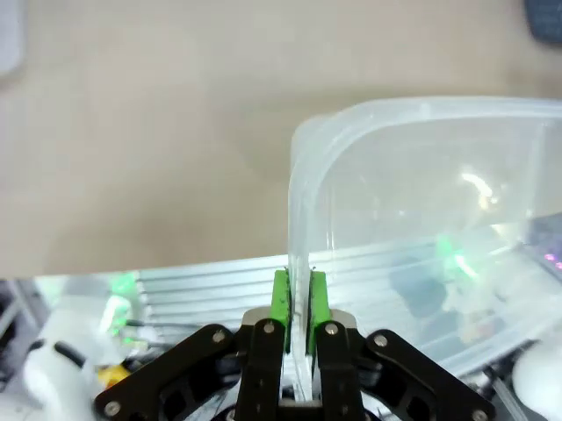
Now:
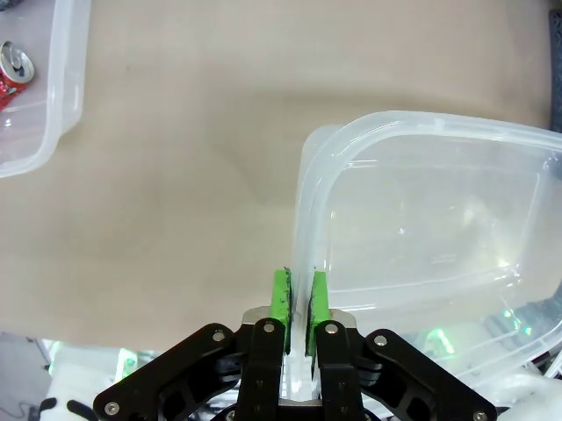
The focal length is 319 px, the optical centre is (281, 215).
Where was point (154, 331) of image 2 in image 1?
[109, 250]
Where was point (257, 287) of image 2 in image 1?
[195, 182]
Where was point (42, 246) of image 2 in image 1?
[9, 178]
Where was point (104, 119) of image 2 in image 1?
[42, 51]
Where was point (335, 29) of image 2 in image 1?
out of view
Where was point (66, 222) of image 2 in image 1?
[23, 149]
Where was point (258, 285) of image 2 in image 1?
[196, 180]
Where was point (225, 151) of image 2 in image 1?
[136, 47]
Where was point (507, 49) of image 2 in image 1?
out of view
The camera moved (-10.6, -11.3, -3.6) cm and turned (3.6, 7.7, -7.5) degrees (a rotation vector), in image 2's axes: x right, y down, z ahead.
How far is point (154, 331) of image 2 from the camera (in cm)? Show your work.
In image 1: (109, 250)
Lens distortion: too large to triangulate
Depth by eye ≈ 36.0 cm
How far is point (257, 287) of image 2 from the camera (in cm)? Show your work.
In image 1: (195, 182)
Lens distortion: small
With the camera's turn undone = (195, 182) rotated by (-3.6, -7.7, 7.5) degrees = (152, 187)
Shift in x = 152 - 257 = -105 px
Pixels from centre = 152 - 281 = -129 px
Depth = (focal length · move right - pixels from centre · move ahead) / shift = (319 · (-10.6) - (-129) · (-3.6)) / (-105) = (-3381.4 - 464.4) / (-105) = -3845.8 / (-105) = 36.6 cm
